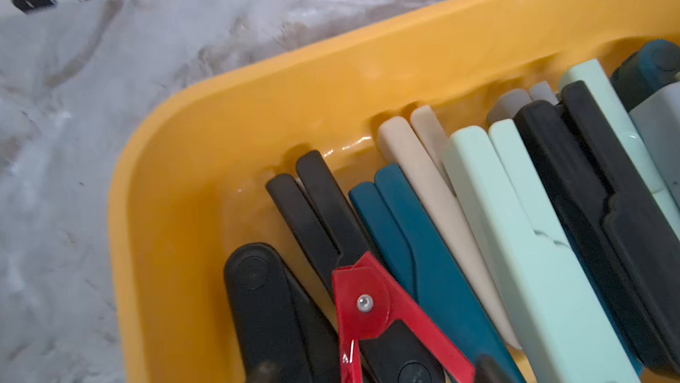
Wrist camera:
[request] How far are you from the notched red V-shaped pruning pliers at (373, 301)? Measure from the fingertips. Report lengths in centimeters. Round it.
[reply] 4 cm.
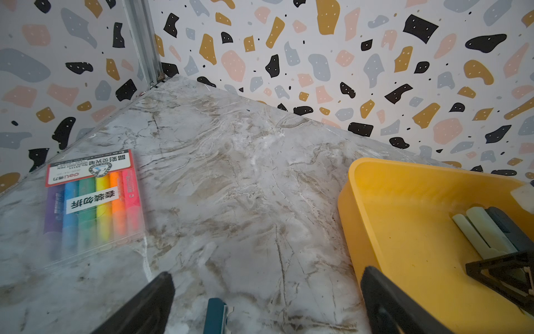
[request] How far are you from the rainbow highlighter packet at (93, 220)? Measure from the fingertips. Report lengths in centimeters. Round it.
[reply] 22 cm.
